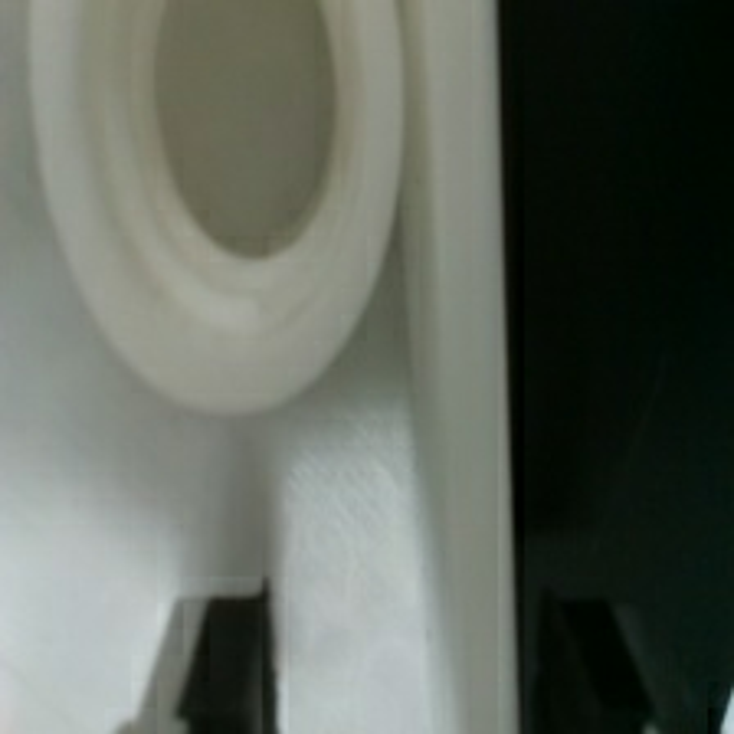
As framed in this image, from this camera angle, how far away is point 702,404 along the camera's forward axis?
0.094 metres

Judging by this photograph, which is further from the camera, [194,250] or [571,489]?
[571,489]

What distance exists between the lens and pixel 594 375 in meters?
0.090

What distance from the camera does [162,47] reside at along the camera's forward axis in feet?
0.236

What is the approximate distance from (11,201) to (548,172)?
0.263 ft

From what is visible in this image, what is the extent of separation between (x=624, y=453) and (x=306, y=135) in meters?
0.064

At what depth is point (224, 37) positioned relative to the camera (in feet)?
0.238

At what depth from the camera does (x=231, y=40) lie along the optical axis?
0.239 feet

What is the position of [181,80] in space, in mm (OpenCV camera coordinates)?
(-27, -22, 73)

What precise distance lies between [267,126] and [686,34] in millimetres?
66

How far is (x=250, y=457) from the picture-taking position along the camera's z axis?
8.5 cm

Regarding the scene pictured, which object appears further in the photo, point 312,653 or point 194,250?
point 312,653

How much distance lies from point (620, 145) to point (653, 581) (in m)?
0.048

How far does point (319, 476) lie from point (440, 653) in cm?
3.0

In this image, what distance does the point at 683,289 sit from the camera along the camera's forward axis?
0.089 meters

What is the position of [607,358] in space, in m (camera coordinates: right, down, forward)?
(0.041, 0.000, 0.090)

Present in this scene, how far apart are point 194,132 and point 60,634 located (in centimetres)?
5.3

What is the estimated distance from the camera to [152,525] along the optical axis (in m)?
0.085

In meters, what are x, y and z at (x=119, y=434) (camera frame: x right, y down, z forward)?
(-0.040, 0.006, 0.081)

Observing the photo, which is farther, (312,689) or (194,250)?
(312,689)

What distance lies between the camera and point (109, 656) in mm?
88
